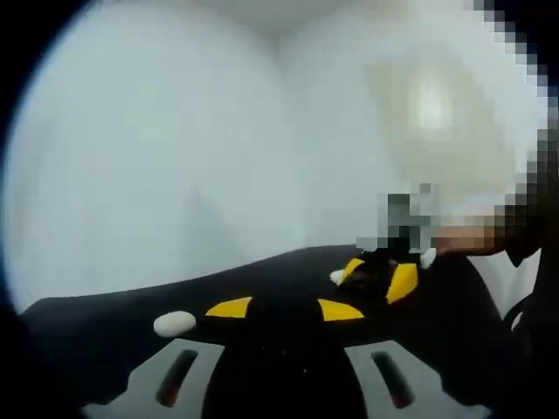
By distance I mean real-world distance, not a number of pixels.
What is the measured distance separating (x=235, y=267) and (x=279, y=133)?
2.089 ft

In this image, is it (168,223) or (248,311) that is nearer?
(248,311)

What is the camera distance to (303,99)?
0.836 metres

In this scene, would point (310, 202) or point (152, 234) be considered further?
point (310, 202)

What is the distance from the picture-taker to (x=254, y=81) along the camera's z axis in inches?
29.27

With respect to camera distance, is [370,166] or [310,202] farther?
[310,202]

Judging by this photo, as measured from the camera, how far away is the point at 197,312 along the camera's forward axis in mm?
251

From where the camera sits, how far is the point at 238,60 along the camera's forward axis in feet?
2.214

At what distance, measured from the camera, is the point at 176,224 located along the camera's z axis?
488 mm

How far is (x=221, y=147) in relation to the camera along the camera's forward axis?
2.030ft

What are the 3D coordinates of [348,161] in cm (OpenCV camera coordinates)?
(28.2, -23.6, 75.4)

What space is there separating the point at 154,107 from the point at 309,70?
2.649 feet

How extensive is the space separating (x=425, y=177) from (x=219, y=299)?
0.785 m

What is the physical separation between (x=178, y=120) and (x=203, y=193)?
10.83 inches

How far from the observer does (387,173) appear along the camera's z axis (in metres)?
0.660

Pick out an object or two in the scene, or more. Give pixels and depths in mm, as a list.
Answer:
- black tabletop (262,279): 431 mm
- small white rounded earphone (175,324): 166 mm

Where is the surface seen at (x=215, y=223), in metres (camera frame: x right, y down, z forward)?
(-0.231, 0.030, 0.588)

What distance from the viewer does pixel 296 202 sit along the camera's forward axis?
89.8 cm
